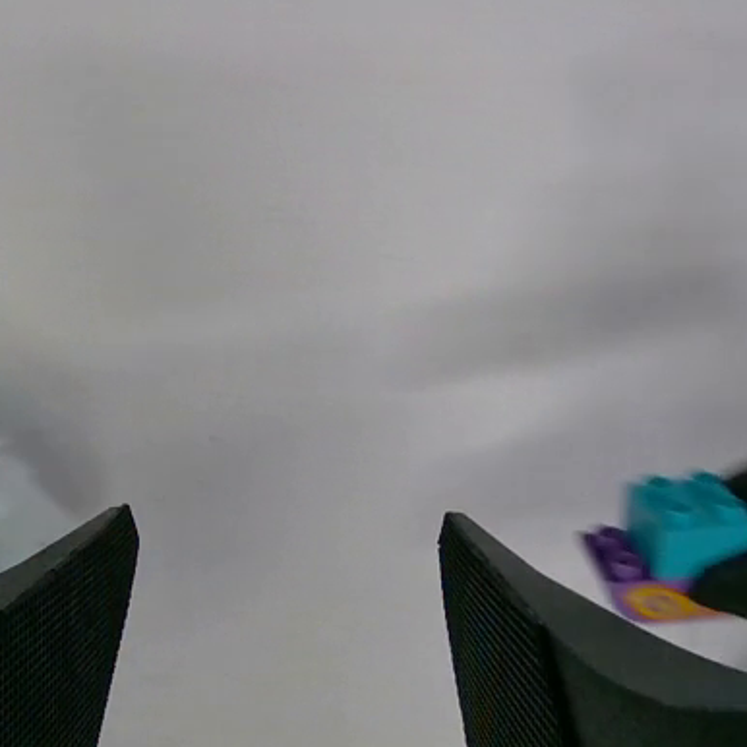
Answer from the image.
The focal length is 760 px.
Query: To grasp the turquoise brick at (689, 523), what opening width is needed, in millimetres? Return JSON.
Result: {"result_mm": 36}
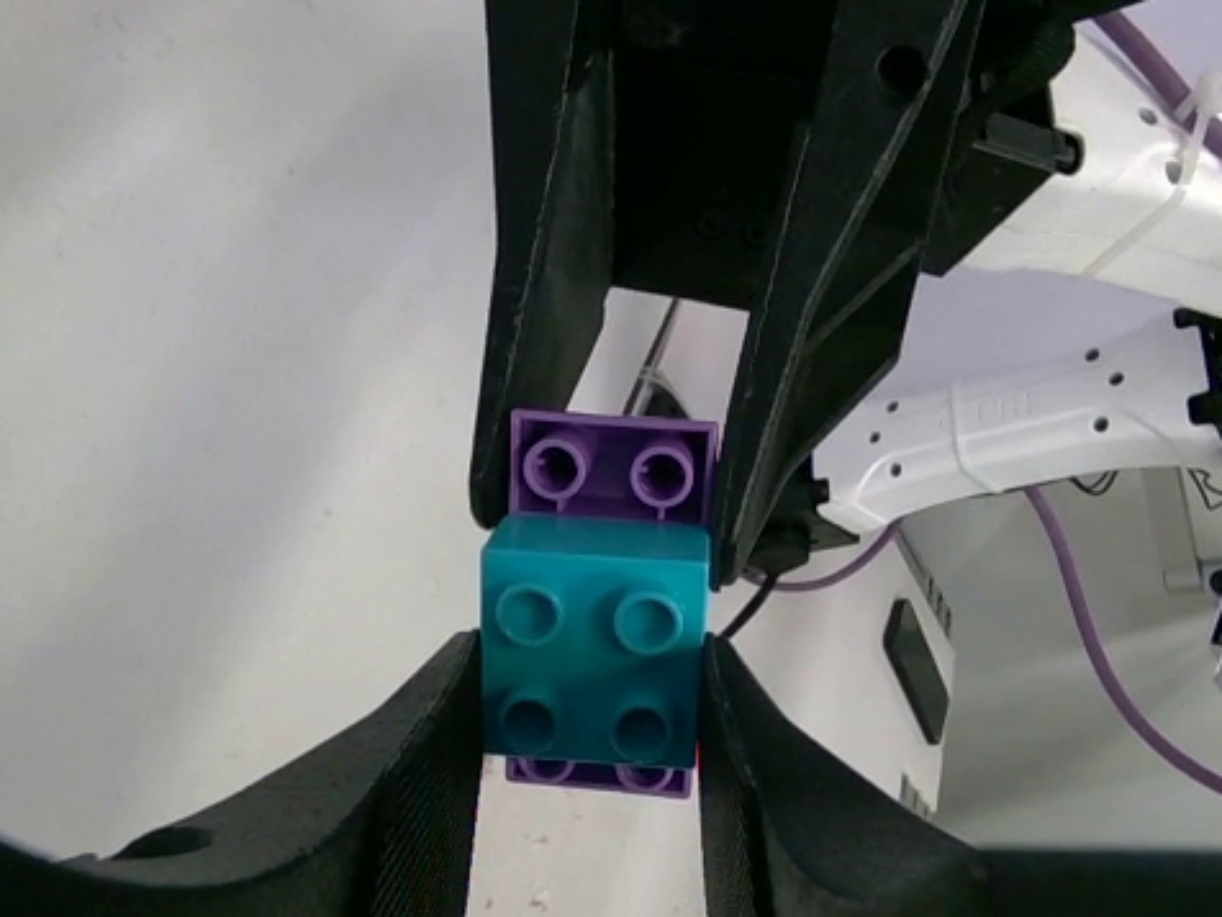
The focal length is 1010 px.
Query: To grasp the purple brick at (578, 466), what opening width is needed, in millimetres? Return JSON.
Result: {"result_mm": 15}
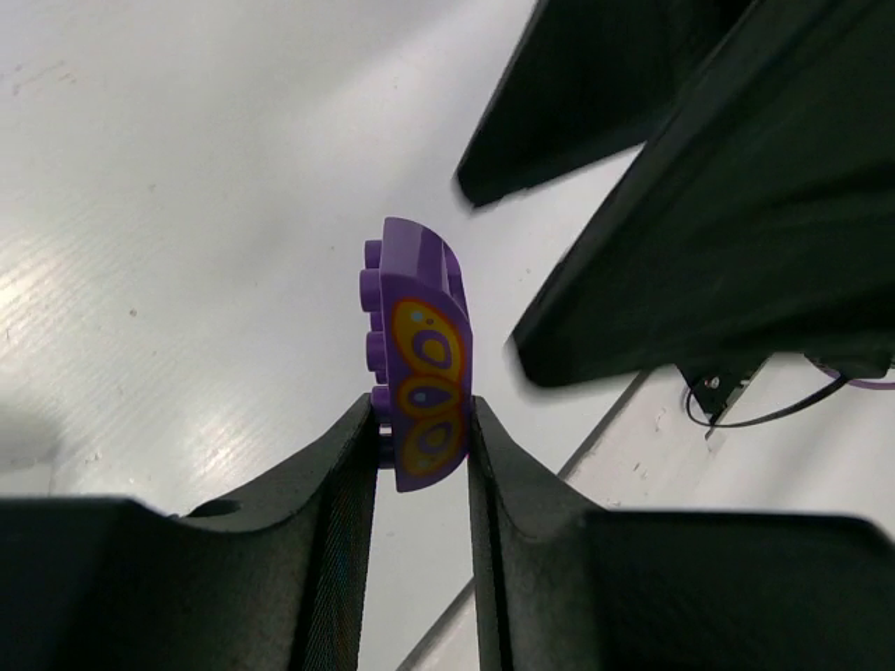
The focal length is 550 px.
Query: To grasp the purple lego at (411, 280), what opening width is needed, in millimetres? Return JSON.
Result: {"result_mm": 24}
